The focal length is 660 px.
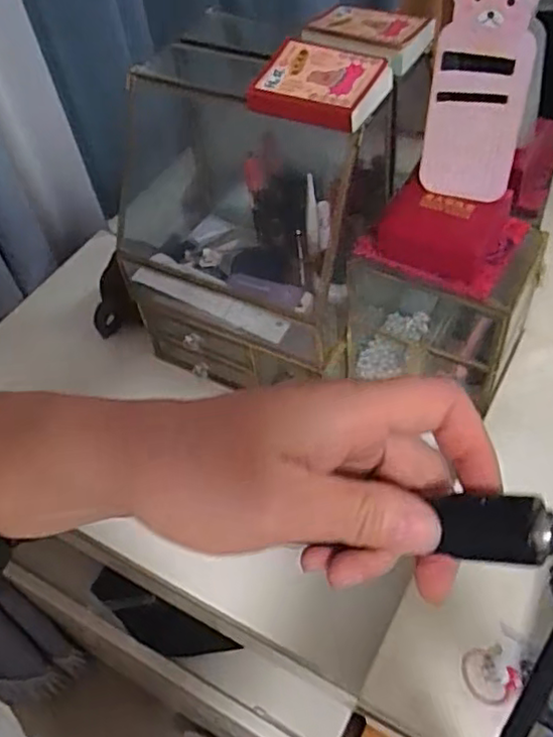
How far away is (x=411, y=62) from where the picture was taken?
22.96 inches

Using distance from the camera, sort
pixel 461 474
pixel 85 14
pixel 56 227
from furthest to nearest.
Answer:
1. pixel 56 227
2. pixel 85 14
3. pixel 461 474

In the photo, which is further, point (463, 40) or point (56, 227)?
point (56, 227)

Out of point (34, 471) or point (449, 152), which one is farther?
point (449, 152)

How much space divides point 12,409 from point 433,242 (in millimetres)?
405

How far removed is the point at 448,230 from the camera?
22.16 inches

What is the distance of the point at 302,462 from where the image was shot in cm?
22.0

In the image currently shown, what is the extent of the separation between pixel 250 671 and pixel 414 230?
1.928ft

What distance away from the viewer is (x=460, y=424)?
234 mm

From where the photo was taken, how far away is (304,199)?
0.718 m

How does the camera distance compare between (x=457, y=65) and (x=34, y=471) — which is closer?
(x=34, y=471)

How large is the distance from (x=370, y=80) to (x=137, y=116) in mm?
542

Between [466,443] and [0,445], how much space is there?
0.571 ft

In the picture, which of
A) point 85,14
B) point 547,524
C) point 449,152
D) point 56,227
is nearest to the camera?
point 547,524

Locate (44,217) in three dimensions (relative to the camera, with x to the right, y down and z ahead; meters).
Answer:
(-0.348, -0.228, 1.008)

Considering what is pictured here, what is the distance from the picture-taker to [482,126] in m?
0.533

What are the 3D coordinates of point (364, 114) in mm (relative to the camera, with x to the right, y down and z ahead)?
(70, -203, 529)

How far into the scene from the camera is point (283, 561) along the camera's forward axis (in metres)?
0.686

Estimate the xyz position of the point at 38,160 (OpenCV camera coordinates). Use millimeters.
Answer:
(-336, -293, 945)

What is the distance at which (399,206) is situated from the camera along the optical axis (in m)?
0.594

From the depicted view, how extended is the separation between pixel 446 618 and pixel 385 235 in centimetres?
32.9

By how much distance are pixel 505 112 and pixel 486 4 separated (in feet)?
0.260

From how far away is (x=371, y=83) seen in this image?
53.5 centimetres
